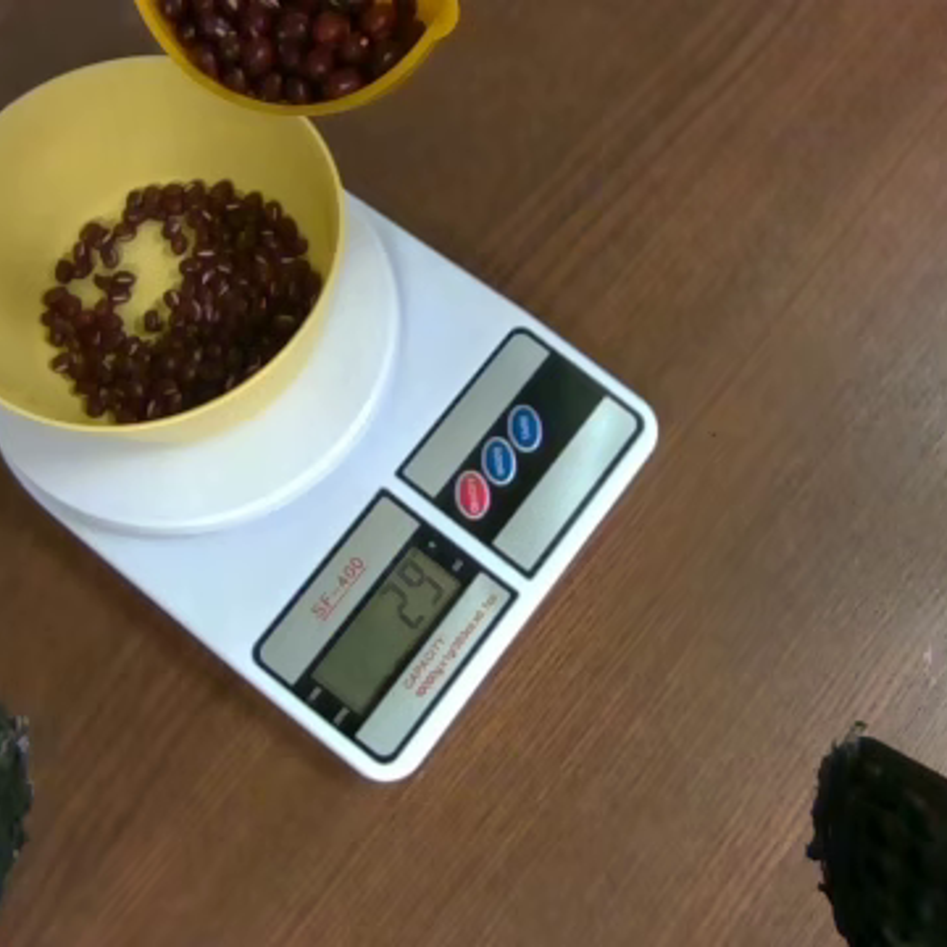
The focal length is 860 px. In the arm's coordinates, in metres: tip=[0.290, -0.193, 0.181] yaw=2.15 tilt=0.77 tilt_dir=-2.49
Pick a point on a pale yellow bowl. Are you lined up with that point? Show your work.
Pale yellow bowl: at (114, 130)
Going straight down, the gripper lands at: (474, 758)
Offset right in the image: about -0.111 m
Offset up in the image: about 0.188 m
Image right, in the arm's axes = (cos(yaw), sin(yaw)) = (cos(2.15), sin(2.15)) = (-0.547, 0.837)
Image up, in the arm's axes = (-sin(yaw), cos(yaw)) = (-0.837, -0.547)
Move = offset right * image right + offset up * image up = -0.111 * (-0.547, 0.837) + 0.188 * (-0.837, -0.547) = (-0.097, -0.196) m
Target = tip + move = (0.290, -0.193) + (-0.097, -0.196) = (0.193, -0.389) m
Length of the move = sqrt((-0.097)^2 + (-0.196)^2) = 0.219 m
Lined up (within 0.02 m)? 0.219 >= 0.02, so no
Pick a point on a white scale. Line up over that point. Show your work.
White scale: at (356, 537)
Going straight down, the gripper lands at: (474, 758)
Offset right in the image: about -0.037 m
Offset up in the image: about 0.067 m
Image right, in the arm's axes = (cos(yaw), sin(yaw)) = (cos(2.15), sin(2.15)) = (-0.547, 0.837)
Image up, in the arm's axes = (-sin(yaw), cos(yaw)) = (-0.837, -0.547)
Move = offset right * image right + offset up * image up = -0.037 * (-0.547, 0.837) + 0.067 * (-0.837, -0.547) = (-0.036, -0.068) m
Target = tip + move = (0.290, -0.193) + (-0.036, -0.068) = (0.254, -0.261) m
Length of the move = sqrt((-0.036)^2 + (-0.068)^2) = 0.077 m
Already lined up (within 0.02 m)? 0.077 >= 0.02, so no
